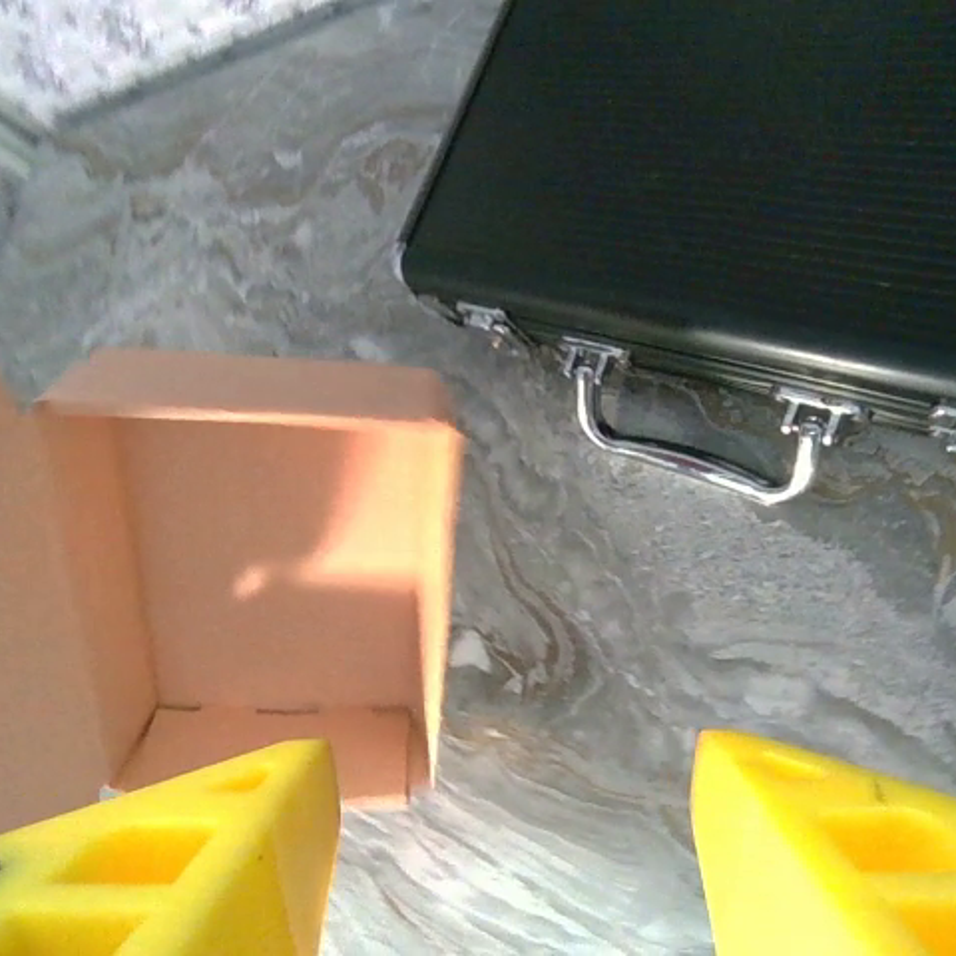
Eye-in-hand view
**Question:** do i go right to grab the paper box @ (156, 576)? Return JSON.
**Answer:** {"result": false}

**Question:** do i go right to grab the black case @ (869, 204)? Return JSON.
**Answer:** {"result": true}

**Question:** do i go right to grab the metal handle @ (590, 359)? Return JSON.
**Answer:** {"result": true}

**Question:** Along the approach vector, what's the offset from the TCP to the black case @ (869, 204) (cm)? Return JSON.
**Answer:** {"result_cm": 19.7}

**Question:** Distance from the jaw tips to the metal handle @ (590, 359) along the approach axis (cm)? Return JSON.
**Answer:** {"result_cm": 24.6}

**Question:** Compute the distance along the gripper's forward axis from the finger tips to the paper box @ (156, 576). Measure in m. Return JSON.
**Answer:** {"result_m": 0.166}

